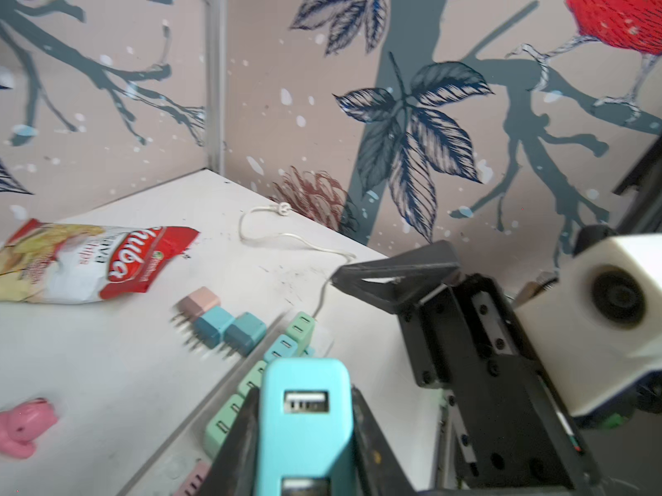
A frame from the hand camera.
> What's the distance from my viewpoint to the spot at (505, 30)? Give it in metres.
~0.448 m
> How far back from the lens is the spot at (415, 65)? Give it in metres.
~0.510 m
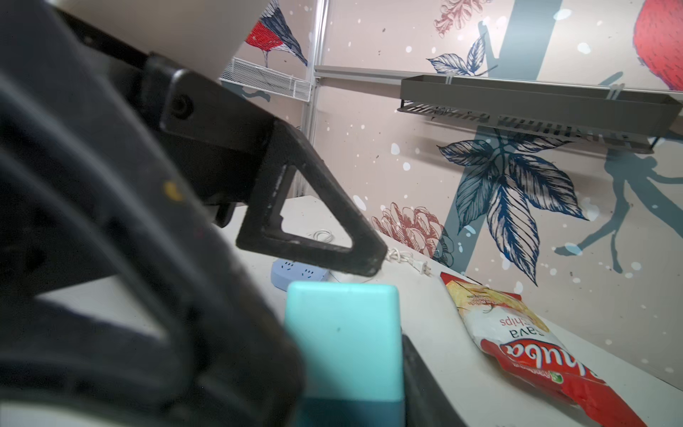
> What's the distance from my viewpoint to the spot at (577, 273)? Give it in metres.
~0.499 m
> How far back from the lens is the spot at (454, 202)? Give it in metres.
~0.636 m
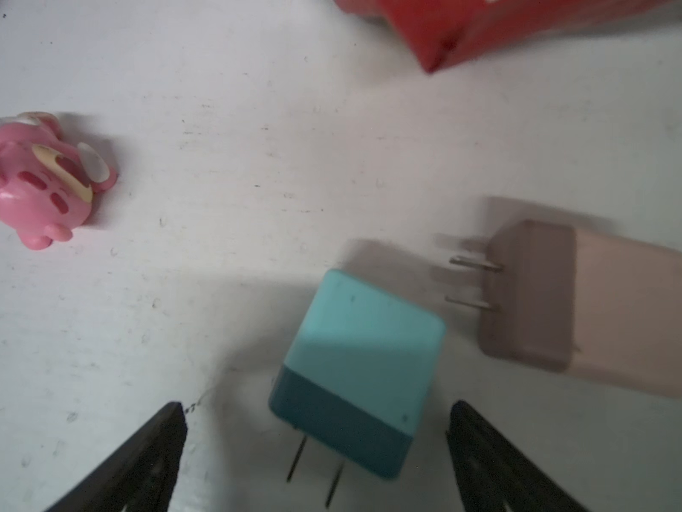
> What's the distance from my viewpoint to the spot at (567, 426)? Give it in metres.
~0.103 m
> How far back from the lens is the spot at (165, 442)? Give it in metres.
~0.080 m
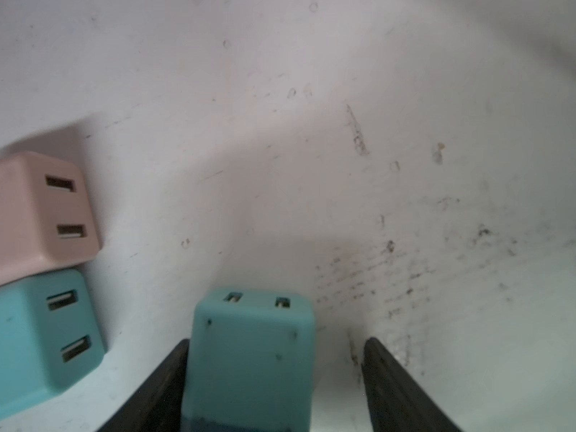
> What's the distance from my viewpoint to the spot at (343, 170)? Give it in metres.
~0.101 m
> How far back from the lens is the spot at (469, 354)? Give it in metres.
~0.099 m
